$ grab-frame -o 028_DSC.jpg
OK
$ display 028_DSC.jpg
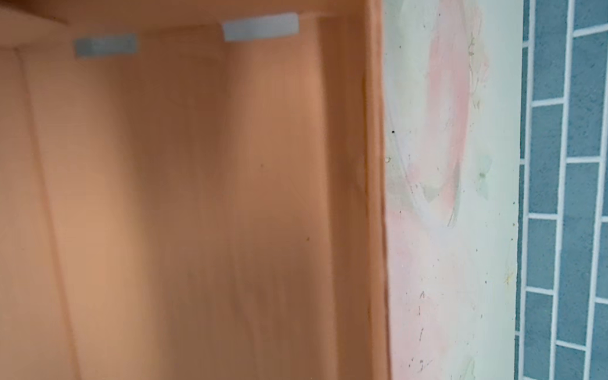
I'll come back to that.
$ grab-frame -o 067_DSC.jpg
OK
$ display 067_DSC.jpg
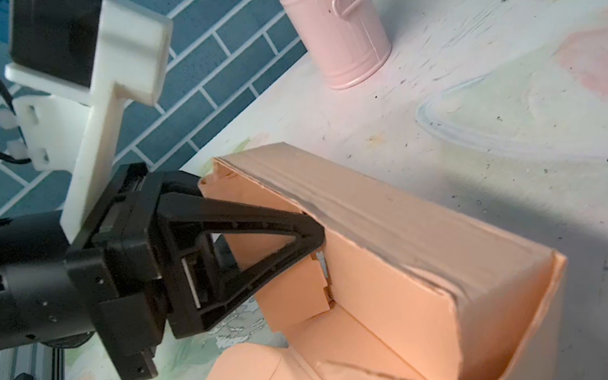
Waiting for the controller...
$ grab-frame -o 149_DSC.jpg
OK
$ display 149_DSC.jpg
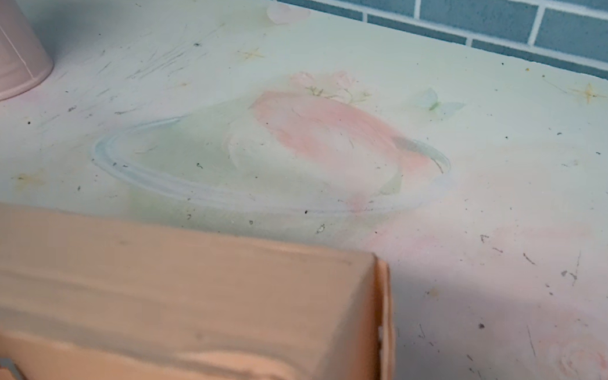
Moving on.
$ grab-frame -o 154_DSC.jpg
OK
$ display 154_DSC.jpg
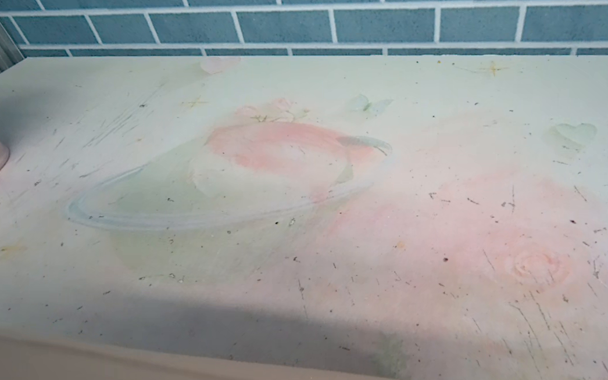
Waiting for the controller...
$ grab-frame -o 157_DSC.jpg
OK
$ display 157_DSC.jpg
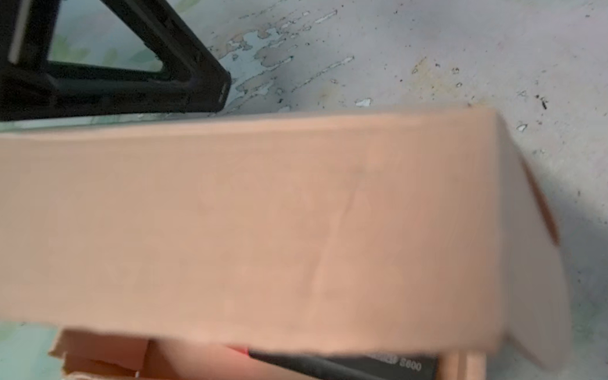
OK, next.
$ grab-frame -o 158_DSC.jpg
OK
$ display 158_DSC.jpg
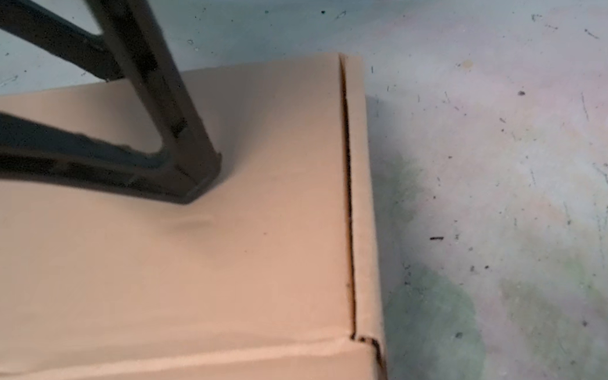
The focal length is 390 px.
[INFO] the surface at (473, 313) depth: 0.118 m
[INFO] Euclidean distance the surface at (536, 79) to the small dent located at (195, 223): 0.172 m
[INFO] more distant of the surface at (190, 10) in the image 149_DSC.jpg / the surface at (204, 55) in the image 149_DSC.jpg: the surface at (190, 10) in the image 149_DSC.jpg
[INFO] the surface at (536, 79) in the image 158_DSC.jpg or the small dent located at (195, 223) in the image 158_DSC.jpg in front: the small dent located at (195, 223) in the image 158_DSC.jpg
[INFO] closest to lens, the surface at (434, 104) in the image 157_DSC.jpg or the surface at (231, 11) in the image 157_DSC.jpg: the surface at (434, 104) in the image 157_DSC.jpg
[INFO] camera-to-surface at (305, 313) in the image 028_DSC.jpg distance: 0.131 m
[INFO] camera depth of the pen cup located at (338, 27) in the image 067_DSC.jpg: 0.458 m
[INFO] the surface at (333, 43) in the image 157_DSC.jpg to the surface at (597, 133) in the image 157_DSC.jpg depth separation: 0.098 m
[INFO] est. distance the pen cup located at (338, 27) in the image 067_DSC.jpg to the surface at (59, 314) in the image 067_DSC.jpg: 0.375 m
